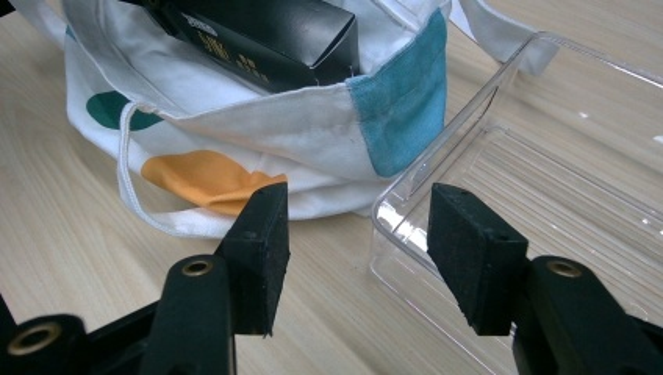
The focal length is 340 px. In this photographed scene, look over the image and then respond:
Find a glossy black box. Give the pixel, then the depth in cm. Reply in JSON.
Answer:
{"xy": [258, 39], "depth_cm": 22.1}

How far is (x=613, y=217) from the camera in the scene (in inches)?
8.45

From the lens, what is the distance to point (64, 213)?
0.24 m

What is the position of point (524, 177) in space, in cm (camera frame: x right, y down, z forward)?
(13.3, -0.7, 23.3)

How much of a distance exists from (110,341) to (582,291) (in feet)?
0.29

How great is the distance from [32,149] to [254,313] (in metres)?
0.30

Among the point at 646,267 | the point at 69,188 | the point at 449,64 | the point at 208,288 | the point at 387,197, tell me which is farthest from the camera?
the point at 449,64

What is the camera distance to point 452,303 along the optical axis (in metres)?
0.20

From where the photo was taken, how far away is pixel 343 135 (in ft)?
0.56

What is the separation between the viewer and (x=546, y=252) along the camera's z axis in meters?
0.21

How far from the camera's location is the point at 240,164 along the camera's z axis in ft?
0.74

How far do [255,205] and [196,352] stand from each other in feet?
0.14

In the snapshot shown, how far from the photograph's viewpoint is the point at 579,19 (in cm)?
31.1

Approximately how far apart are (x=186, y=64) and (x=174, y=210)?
115mm

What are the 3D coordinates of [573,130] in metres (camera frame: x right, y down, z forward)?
(0.180, -0.042, 0.250)

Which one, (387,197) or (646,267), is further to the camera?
(646,267)

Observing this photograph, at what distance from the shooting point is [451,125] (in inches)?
6.52

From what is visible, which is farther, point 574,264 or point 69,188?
point 69,188
